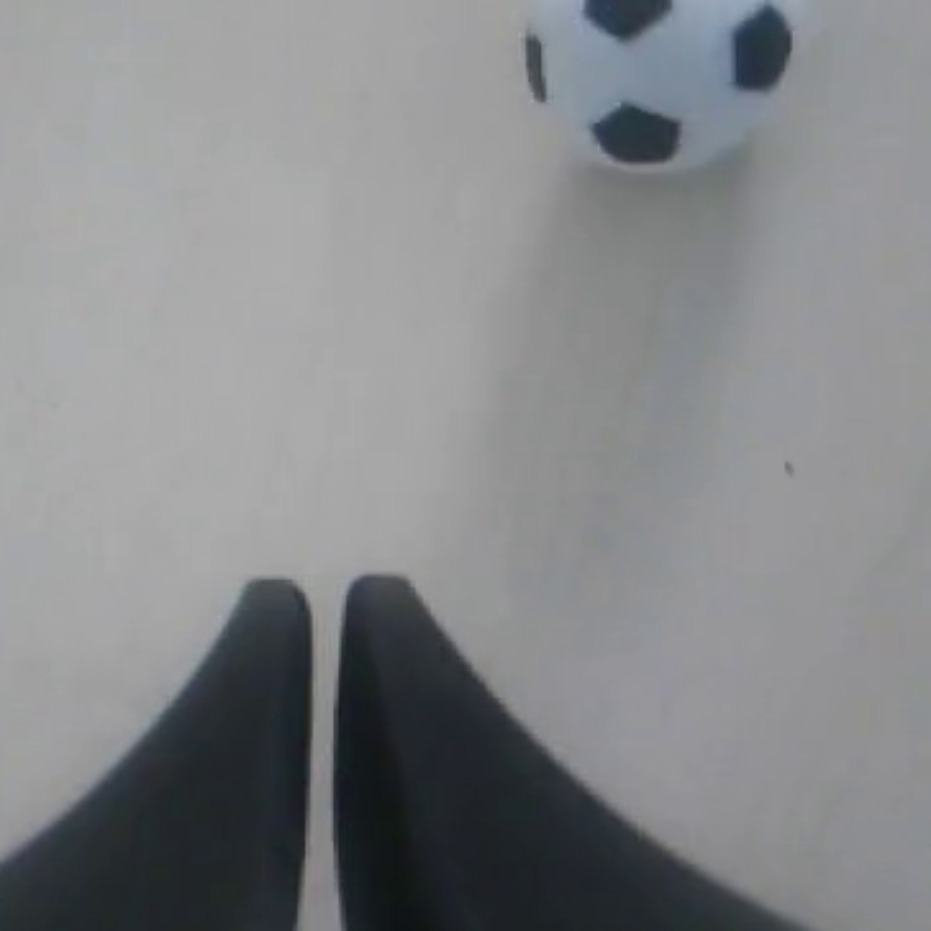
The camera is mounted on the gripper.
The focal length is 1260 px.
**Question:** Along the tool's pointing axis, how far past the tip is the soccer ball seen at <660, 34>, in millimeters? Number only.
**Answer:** 53

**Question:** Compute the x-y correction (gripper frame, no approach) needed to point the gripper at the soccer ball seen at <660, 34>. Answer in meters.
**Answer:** right by 0.037, then up by 0.059

